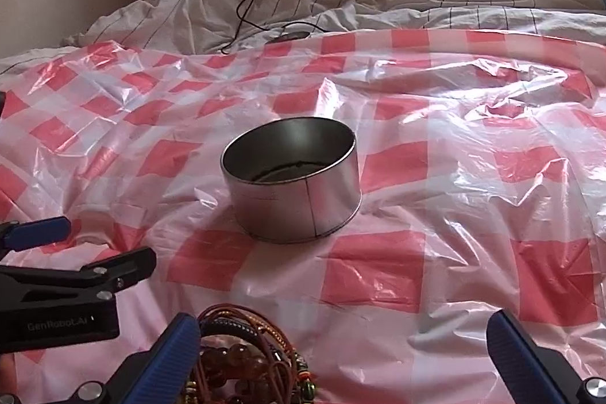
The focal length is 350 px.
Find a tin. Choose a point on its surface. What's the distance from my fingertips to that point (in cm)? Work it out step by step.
Where the fingertips would meet: pixel (346, 316), depth ≈ 12.9 cm
Tin: pixel (290, 188), depth ≈ 21.4 cm
Ahead = object depth − fingertip depth = 21.4 − 12.9 = 8.5 cm
Right of the fingertips ≈ -3.3 cm
Down from the fingertips ≈ -5.5 cm
Straight-line distance = √(ahead² + right² + down²) = √(8.5² + (-3.3)² + (-5.5)²) = 10.6 cm
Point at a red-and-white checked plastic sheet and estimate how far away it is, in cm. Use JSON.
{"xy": [513, 189], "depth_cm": 22.5}
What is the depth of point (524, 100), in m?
0.357
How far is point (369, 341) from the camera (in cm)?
17.7
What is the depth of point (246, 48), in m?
0.632
